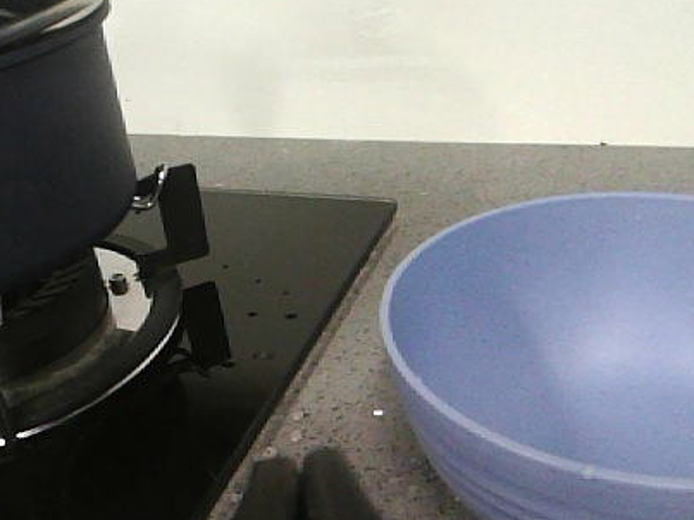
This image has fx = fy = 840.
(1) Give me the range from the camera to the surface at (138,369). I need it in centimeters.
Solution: 35 centimeters
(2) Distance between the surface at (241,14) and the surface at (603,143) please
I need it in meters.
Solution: 0.25 meters
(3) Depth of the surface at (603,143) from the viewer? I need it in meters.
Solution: 0.55 meters
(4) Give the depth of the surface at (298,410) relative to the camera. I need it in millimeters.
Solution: 335 millimeters
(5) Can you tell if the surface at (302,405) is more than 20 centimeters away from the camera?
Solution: yep
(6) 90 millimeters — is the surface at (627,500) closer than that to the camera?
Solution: nope
